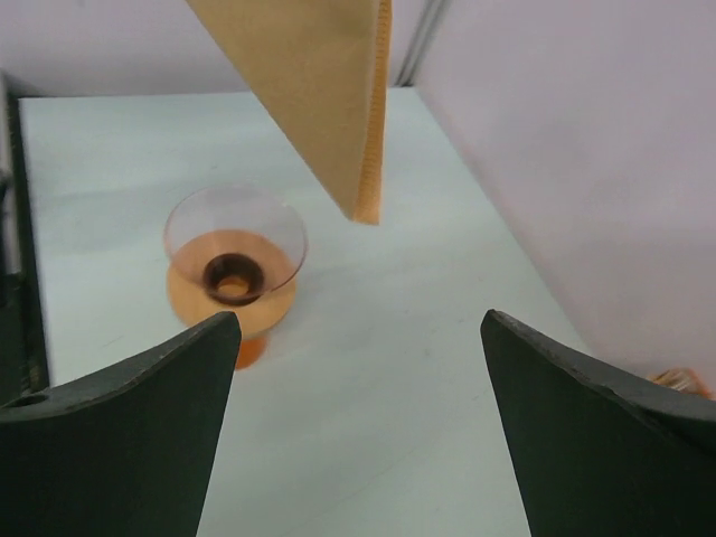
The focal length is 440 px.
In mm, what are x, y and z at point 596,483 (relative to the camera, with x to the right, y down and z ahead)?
(42, 38, 78)

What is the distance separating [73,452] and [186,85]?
33.89 inches

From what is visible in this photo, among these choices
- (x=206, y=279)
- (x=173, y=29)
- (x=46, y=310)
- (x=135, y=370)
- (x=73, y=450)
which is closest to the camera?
(x=73, y=450)

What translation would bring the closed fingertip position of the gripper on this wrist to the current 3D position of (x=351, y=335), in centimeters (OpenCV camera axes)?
(-1.3, 6.8, 43.5)

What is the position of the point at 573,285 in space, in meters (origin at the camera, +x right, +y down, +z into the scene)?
(0.339, 0.023, 0.701)

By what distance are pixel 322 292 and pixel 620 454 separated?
0.55 metres

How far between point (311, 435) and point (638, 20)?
649mm

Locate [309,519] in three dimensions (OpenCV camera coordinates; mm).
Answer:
(-56, 261, 456)

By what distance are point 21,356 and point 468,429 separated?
520mm

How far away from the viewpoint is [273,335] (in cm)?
55.3

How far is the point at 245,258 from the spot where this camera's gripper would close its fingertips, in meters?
0.32

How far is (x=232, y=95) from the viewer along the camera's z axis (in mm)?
770

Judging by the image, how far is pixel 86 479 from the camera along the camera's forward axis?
0.07 meters

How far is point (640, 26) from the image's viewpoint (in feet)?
1.78

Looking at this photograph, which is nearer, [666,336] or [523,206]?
[666,336]

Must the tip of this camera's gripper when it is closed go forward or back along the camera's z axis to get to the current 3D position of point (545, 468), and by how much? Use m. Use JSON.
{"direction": "back", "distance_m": 0.050}

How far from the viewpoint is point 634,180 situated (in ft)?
1.92

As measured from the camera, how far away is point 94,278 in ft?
1.73

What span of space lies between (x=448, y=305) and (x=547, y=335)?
170 mm

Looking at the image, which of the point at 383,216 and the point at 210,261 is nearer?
the point at 210,261

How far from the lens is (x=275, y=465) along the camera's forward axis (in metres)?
0.47

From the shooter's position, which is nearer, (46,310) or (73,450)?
(73,450)

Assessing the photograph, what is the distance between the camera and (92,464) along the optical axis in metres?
0.07

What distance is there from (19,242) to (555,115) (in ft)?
2.48

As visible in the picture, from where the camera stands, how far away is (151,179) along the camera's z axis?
2.056 feet

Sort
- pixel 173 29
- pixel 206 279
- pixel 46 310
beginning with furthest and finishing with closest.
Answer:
pixel 173 29
pixel 46 310
pixel 206 279

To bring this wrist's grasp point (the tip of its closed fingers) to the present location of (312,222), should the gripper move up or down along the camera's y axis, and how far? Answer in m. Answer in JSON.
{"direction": "up", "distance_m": 0.092}
